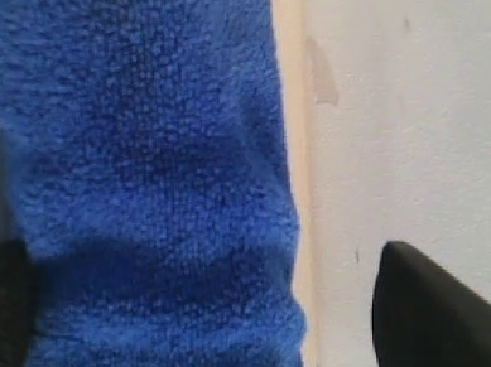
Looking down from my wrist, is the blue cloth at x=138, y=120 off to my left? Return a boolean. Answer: True
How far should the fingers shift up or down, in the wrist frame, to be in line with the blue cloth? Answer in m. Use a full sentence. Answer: In the gripper's own frame, the blue cloth's up/down displacement from the approach line is 0.034 meters up.
